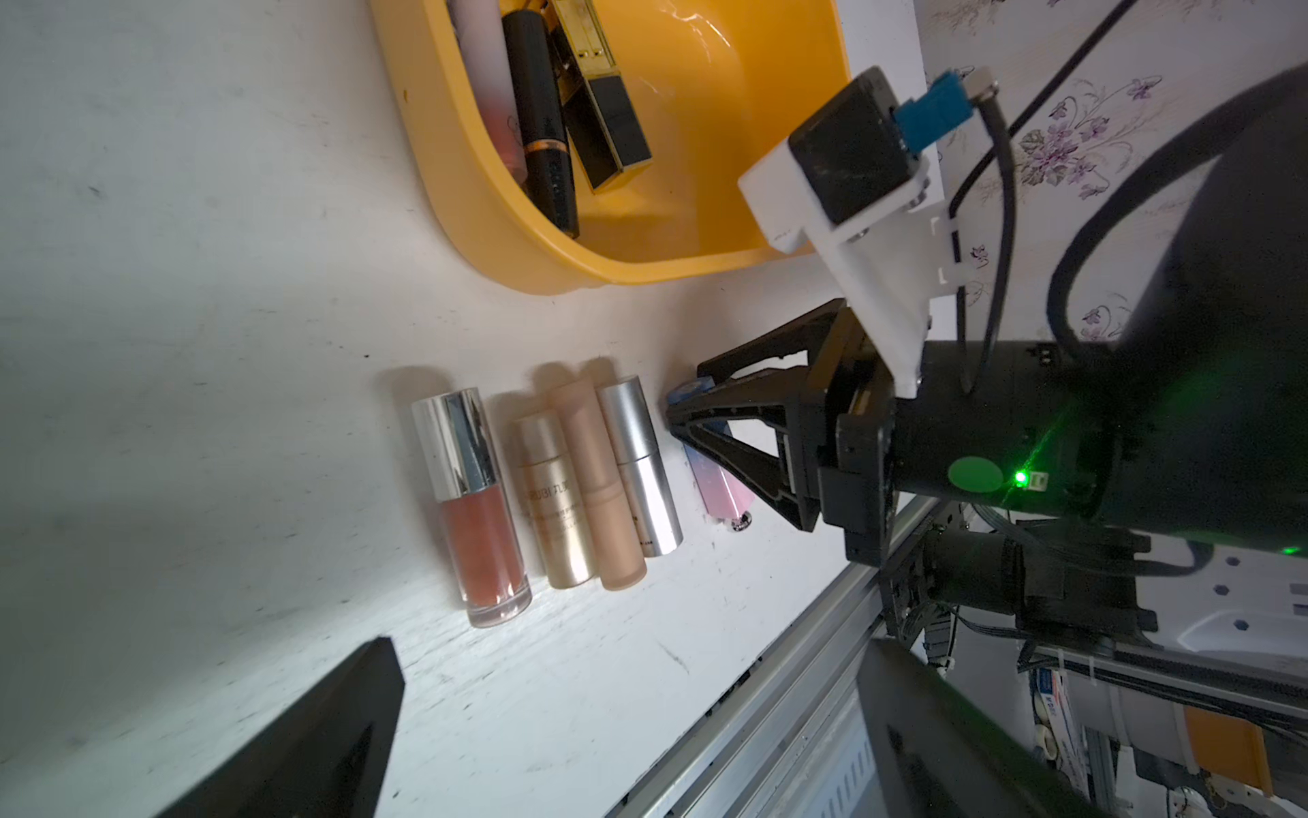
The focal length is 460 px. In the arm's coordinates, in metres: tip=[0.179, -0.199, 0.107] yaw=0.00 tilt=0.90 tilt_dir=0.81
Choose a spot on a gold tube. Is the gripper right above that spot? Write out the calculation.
Gold tube: pixel (552, 509)
Going straight down, the gripper lands at: (489, 589)
Offset right in the image ≈ 0.024 m
Offset up in the image ≈ 0.023 m
Image right, in the arm's axes = (cos(yaw), sin(yaw)) = (cos(0.00), sin(0.00)) = (1.000, 0.000)
Image up, in the arm's axes = (-sin(yaw), cos(yaw)) = (0.000, 1.000)
Move = offset right * image right + offset up * image up = 0.024 * (1.000, 0.000) + 0.023 * (0.000, 1.000) = (0.024, 0.023) m
New position = tip + move = (0.179, -0.199) + (0.024, 0.023) = (0.203, -0.176) m
Length of the move = sqrt(0.024^2 + 0.023^2) = 0.033 m
Lined up (within 0.02 m)? 0.033 >= 0.02, so no
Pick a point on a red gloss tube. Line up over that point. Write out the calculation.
Red gloss tube: pixel (478, 509)
Going straight down, the gripper lands at: (489, 589)
Offset right in the image ≈ -0.006 m
Offset up in the image ≈ 0.025 m
Image right, in the arm's axes = (cos(yaw), sin(yaw)) = (cos(0.00), sin(0.00)) = (1.000, 0.000)
Image up, in the arm's axes = (-sin(yaw), cos(yaw)) = (0.000, 1.000)
Move = offset right * image right + offset up * image up = -0.006 * (1.000, 0.000) + 0.025 * (0.000, 1.000) = (-0.006, 0.025) m
New position = tip + move = (0.179, -0.199) + (-0.006, 0.025) = (0.173, -0.174) m
Length of the move = sqrt((-0.006)^2 + 0.025^2) = 0.026 m
Lined up before moving (within 0.02 m)? 0.026 >= 0.02, so no
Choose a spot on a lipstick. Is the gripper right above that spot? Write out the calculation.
Lipstick: pixel (719, 489)
Going straight down, the gripper lands at: (489, 589)
Offset right in the image ≈ 0.117 m
Offset up in the image ≈ 0.028 m
Image right, in the arm's axes = (cos(yaw), sin(yaw)) = (cos(0.00), sin(0.00)) = (1.000, 0.000)
Image up, in the arm's axes = (-sin(yaw), cos(yaw)) = (0.000, 1.000)
Move = offset right * image right + offset up * image up = 0.117 * (1.000, 0.000) + 0.028 * (0.000, 1.000) = (0.117, 0.028) m
New position = tip + move = (0.179, -0.199) + (0.117, 0.028) = (0.296, -0.171) m
Length of the move = sqrt(0.117^2 + 0.028^2) = 0.120 m
Lined up (within 0.02 m)? 0.120 >= 0.02, so no
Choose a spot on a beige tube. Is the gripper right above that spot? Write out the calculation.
Beige tube: pixel (601, 489)
Going straight down, the gripper lands at: (489, 589)
Offset right in the image ≈ 0.045 m
Offset up in the image ≈ 0.030 m
Image right, in the arm's axes = (cos(yaw), sin(yaw)) = (cos(0.00), sin(0.00)) = (1.000, 0.000)
Image up, in the arm's axes = (-sin(yaw), cos(yaw)) = (0.000, 1.000)
Move = offset right * image right + offset up * image up = 0.045 * (1.000, 0.000) + 0.030 * (0.000, 1.000) = (0.045, 0.030) m
New position = tip + move = (0.179, -0.199) + (0.045, 0.030) = (0.224, -0.169) m
Length of the move = sqrt(0.045^2 + 0.030^2) = 0.054 m
Lined up (within 0.02 m)? 0.054 >= 0.02, so no
